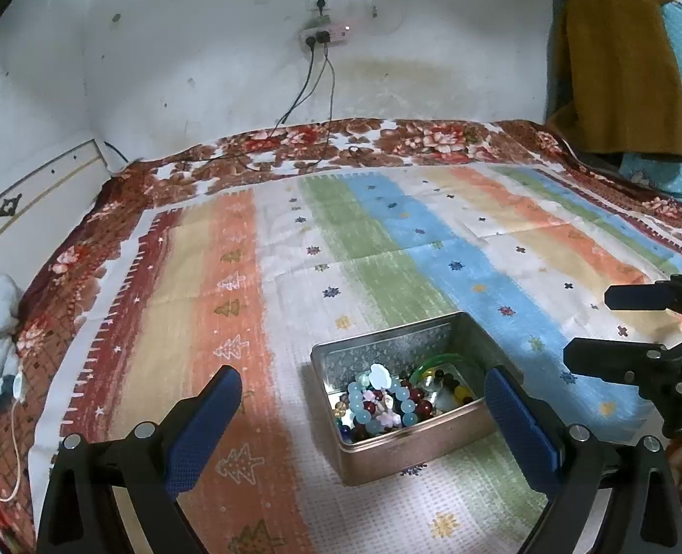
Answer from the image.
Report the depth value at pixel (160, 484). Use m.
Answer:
About 0.048m
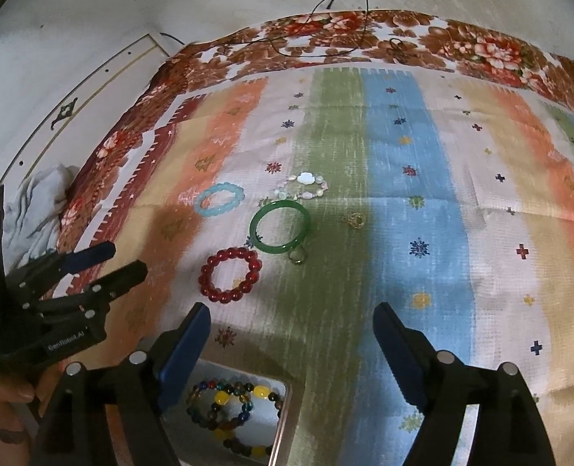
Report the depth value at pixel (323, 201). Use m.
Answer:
About 0.304m
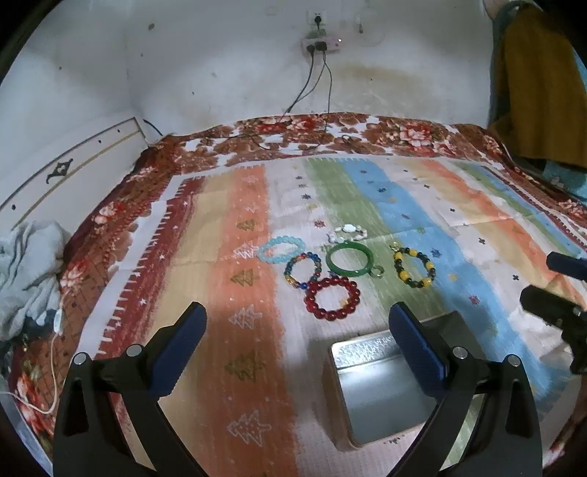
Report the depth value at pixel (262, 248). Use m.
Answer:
About 0.373m
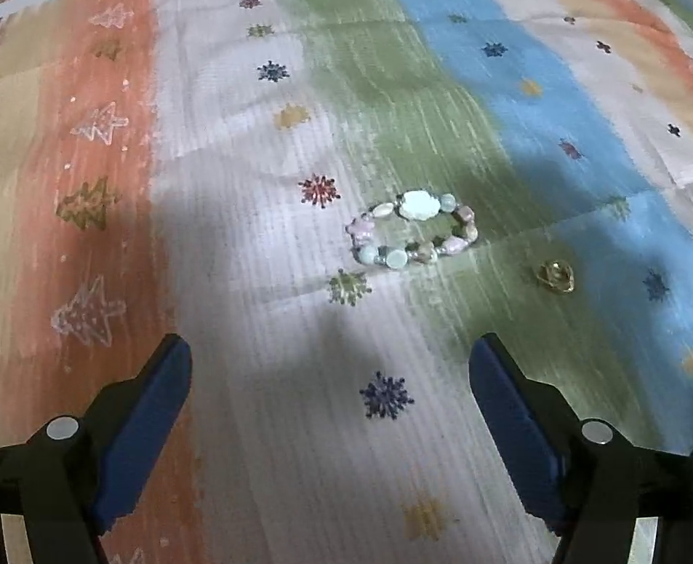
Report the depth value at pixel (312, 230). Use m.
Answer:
About 0.234m
